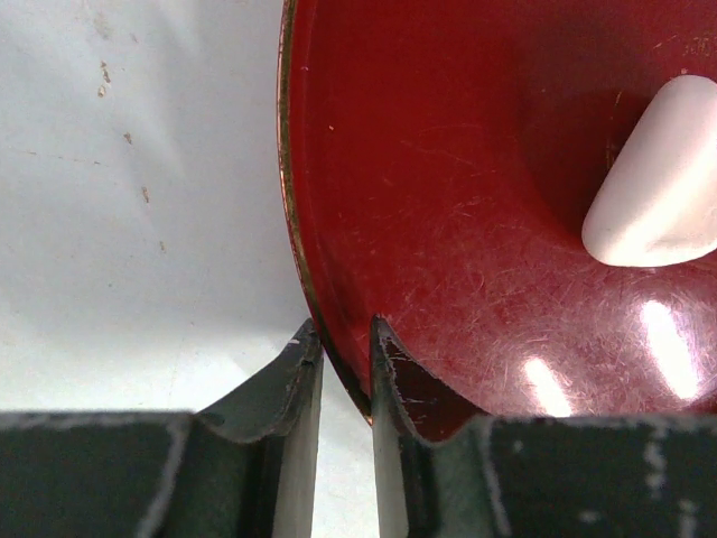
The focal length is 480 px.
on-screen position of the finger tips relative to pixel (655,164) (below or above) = below
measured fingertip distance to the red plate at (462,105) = 7.7 centimetres
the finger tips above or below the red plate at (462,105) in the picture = below
